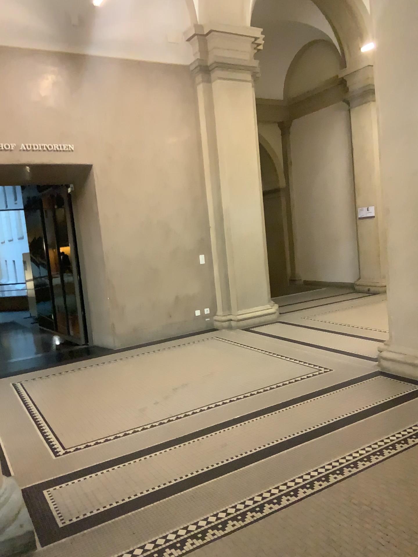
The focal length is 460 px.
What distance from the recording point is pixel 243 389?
14.9ft

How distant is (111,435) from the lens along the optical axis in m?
3.75

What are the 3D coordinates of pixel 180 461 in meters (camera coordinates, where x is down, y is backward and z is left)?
(1.31, -3.21, 0.19)

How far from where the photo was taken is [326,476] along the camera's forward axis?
2.83 m

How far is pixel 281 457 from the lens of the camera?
3.13 m

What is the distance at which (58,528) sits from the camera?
2.53m

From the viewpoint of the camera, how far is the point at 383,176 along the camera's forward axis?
183 inches

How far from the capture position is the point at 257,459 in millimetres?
3129

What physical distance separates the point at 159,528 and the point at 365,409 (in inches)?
79.1

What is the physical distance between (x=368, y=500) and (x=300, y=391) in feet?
5.70

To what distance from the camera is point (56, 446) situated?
360cm

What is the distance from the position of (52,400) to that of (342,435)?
2844mm

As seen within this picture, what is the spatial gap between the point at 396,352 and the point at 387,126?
2.21 m

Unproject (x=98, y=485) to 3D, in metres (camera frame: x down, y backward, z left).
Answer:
(1.37, -2.98, 0.71)

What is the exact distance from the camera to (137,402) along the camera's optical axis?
4441 millimetres

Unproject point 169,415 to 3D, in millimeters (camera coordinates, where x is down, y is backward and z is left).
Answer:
(1251, -4055, 334)
